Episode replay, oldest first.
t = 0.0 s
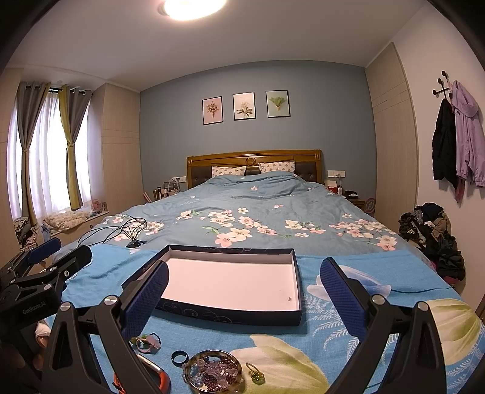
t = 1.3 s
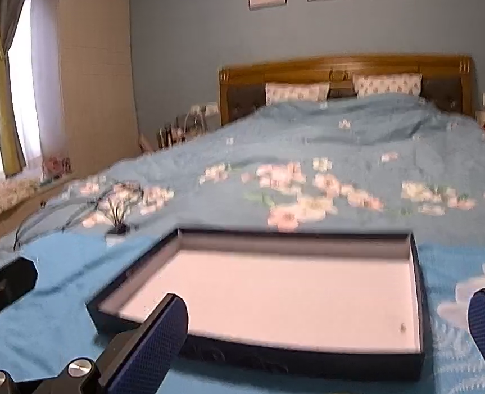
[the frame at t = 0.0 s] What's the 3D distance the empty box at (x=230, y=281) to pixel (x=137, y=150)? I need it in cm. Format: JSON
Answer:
{"result_cm": 308}
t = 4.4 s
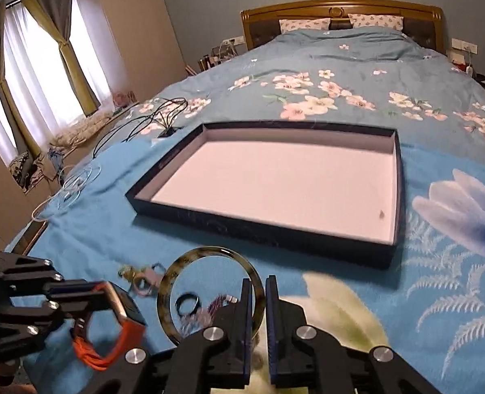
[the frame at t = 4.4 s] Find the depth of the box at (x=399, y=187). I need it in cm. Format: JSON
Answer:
{"result_cm": 19}
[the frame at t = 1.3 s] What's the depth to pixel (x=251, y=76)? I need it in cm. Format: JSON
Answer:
{"result_cm": 242}
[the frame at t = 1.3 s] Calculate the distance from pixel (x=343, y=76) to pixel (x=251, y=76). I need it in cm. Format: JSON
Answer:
{"result_cm": 68}
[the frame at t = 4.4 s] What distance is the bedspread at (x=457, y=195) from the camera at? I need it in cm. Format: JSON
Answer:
{"result_cm": 19}
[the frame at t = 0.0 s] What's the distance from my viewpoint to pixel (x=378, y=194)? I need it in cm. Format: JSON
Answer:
{"result_cm": 206}
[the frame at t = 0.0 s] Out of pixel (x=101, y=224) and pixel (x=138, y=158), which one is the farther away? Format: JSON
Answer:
{"result": "pixel (x=138, y=158)"}
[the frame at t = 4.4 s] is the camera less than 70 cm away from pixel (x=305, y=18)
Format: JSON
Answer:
{"result": false}
